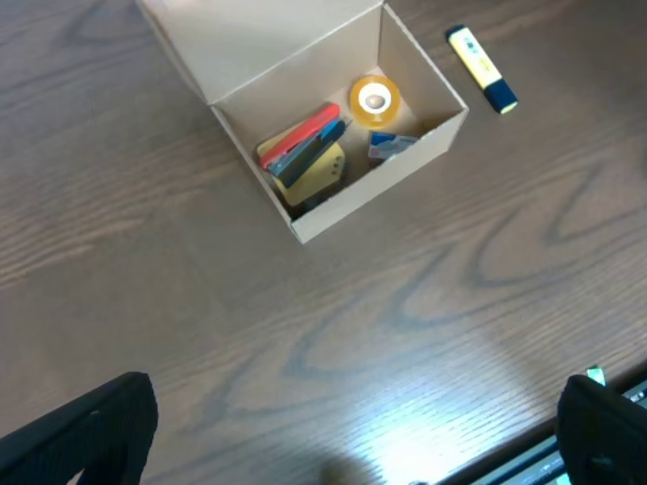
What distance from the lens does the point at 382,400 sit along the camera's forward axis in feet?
1.438

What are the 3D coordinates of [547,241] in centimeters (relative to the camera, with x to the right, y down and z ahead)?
(24.1, -0.1, 45.4)

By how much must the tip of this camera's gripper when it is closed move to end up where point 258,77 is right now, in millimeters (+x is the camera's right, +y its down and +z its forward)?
(-64, -183, 305)

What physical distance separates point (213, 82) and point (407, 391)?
1.149 feet

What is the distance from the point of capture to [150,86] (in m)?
0.521

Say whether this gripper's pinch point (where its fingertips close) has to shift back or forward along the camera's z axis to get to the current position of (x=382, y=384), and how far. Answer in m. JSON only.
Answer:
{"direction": "forward", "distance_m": 0.346}

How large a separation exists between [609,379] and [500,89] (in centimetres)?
32.7

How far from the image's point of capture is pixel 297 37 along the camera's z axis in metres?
0.409

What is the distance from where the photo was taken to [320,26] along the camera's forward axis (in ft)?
1.342

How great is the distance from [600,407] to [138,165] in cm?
51.3

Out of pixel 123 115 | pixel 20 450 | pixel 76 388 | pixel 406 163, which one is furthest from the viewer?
pixel 123 115

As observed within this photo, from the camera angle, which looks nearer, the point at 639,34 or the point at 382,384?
the point at 382,384

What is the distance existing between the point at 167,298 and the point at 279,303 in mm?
119

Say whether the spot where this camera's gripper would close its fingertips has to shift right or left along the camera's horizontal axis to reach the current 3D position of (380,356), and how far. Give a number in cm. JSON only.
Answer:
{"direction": "right", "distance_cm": 5.4}

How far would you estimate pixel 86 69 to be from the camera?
1.746 feet

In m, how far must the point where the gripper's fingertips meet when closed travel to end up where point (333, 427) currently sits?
0.375

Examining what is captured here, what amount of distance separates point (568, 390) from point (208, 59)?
411mm

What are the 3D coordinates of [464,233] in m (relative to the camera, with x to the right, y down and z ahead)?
(0.152, -0.009, 0.462)

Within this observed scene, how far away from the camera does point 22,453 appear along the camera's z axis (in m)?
0.064

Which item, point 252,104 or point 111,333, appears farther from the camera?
point 111,333

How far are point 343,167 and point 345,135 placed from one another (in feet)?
0.127

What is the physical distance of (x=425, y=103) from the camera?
44.6 cm

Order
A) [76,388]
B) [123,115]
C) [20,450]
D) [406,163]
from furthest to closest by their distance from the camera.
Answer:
1. [123,115]
2. [76,388]
3. [406,163]
4. [20,450]

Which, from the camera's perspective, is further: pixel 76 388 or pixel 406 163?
pixel 76 388

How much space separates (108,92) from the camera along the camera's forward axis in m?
0.524

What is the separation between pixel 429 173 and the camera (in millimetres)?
478

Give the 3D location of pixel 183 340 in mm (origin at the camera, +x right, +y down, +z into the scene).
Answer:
(-144, 102, 465)
